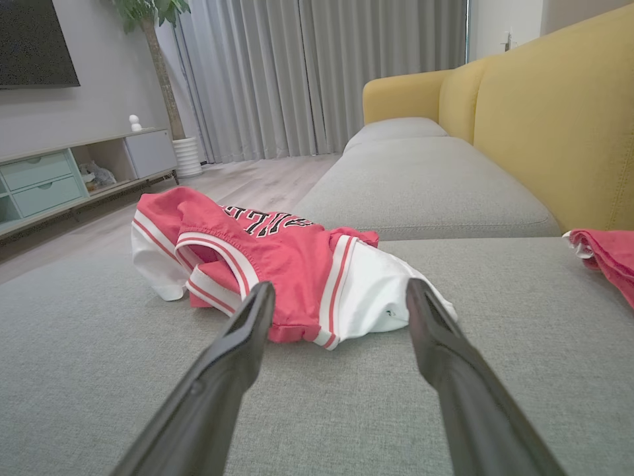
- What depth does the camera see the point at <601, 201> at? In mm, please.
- 507 mm
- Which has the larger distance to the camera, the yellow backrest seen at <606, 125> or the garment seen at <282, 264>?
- The yellow backrest
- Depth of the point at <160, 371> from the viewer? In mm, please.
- 258 mm
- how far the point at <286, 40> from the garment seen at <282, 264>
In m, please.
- 3.720 m
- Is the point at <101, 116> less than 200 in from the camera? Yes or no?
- Yes
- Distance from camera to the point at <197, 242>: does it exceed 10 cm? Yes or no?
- Yes
